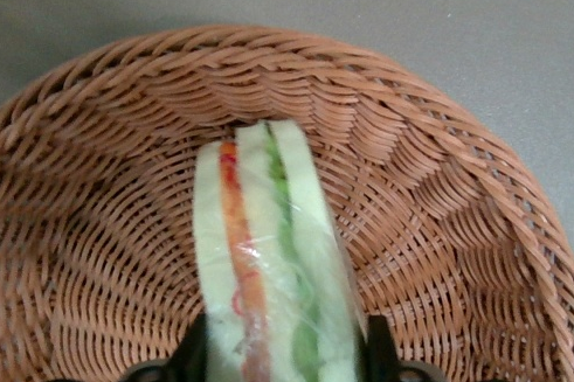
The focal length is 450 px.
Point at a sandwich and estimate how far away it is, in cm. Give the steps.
Location: (272, 289)
Endpoints: (204, 297), (355, 289)
Size in the image = sqrt((355 - 204)^2 + (297 - 289)^2) = 151 px
Actual size ≈ 5.0 cm
Distance = focal length * actual size / size in the image = 450 * 5.0 / 151 = 14.9 cm
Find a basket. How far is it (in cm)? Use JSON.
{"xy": [454, 219], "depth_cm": 20.1}
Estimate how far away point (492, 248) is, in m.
0.19
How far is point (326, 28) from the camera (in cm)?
21.5
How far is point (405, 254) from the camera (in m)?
0.22
